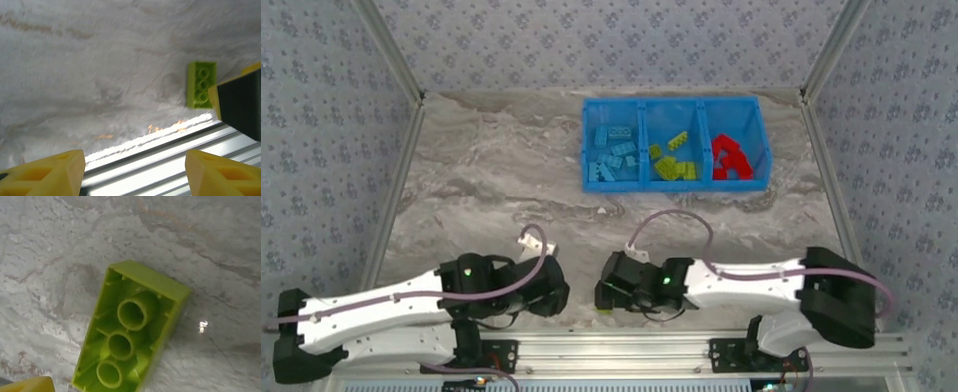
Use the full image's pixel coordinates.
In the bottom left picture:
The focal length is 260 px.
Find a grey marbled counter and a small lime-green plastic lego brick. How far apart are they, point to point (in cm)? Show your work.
Grey marbled counter: pixel (241, 208), depth ≈ 10.2 cm
Small lime-green plastic lego brick: pixel (131, 335), depth ≈ 10.9 cm
Gap in the image plane ≈ 6.7 cm
Depth gap = 10.9 - 10.2 = 0.7 cm
Distance = √(gap in the image plane² + depth gap²) = √(6.7² + 0.7²) = 6.7 cm
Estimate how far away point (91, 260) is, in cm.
13.2
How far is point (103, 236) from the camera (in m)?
0.13
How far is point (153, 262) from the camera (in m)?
0.12
